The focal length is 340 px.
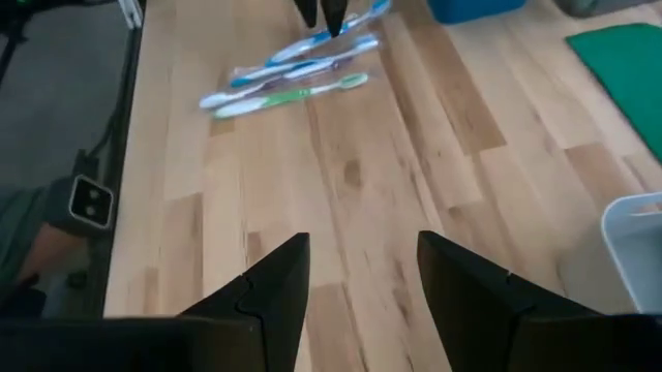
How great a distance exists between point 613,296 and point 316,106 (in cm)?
30.6

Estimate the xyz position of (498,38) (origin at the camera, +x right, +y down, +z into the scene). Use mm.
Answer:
(189, -173, 389)

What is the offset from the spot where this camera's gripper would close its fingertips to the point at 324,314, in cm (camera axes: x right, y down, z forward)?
(-2.1, 8.8, 16.7)

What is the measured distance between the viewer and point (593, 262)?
0.693ft

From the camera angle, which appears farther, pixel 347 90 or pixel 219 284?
pixel 347 90

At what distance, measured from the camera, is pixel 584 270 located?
0.744 ft

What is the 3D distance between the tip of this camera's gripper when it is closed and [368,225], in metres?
0.199

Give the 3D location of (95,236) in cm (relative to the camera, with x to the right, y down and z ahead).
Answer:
(-23.7, 4.9, 32.4)

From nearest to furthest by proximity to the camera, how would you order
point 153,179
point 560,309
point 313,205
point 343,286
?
point 560,309 → point 343,286 → point 313,205 → point 153,179

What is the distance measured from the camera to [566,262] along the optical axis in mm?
268

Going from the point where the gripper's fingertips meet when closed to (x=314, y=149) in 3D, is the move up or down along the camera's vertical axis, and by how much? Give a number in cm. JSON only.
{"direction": "up", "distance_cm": 5.7}

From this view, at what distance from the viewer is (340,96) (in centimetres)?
38.2

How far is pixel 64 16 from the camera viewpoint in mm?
552

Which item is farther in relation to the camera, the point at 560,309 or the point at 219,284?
the point at 219,284

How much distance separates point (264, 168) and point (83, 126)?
267 millimetres

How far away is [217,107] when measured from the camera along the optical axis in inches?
15.76

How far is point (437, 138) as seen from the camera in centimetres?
33.9

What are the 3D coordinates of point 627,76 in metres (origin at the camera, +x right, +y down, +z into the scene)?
(0.296, -0.111, 0.338)

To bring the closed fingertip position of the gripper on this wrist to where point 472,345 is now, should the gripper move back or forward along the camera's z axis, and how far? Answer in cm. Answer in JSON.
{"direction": "back", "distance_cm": 3.7}

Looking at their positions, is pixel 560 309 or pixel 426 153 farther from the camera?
pixel 426 153

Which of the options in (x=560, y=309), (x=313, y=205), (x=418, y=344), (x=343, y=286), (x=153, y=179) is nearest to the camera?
(x=560, y=309)

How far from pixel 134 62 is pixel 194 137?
18.7cm

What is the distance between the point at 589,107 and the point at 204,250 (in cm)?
40.4

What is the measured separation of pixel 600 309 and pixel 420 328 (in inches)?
4.73

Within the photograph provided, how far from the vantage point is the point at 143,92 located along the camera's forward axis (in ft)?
1.429

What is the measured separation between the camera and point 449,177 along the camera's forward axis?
0.318m

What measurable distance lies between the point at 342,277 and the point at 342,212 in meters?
0.061
